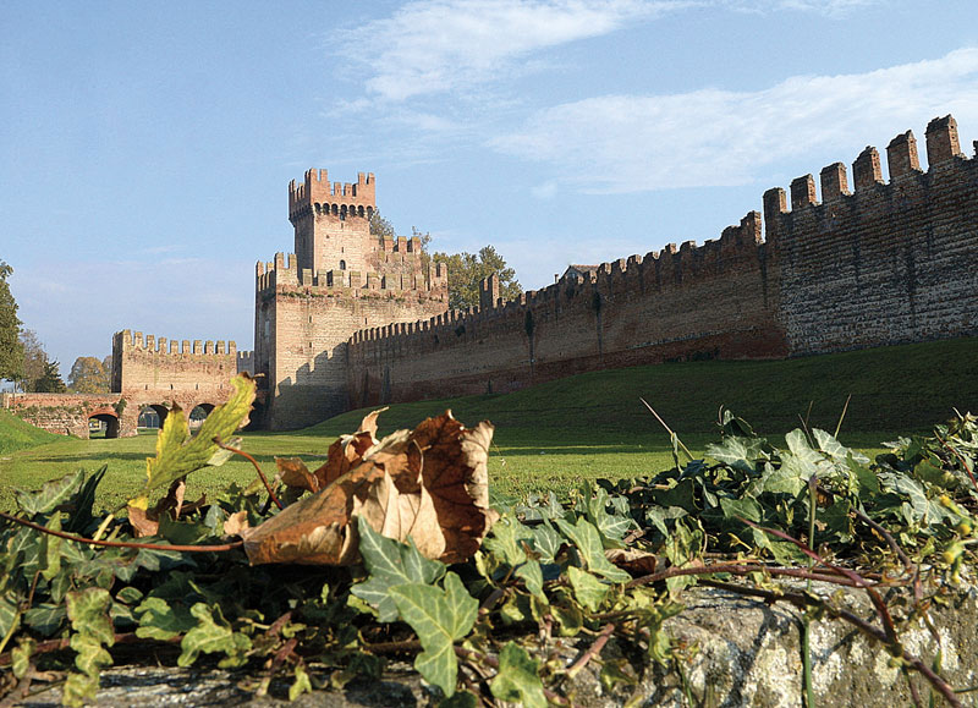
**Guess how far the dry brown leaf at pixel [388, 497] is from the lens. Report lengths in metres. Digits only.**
0.54

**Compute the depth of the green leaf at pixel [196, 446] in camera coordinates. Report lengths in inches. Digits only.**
22

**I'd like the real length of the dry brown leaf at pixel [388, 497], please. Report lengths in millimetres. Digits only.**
131

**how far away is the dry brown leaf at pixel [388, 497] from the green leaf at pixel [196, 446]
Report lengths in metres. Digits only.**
0.11

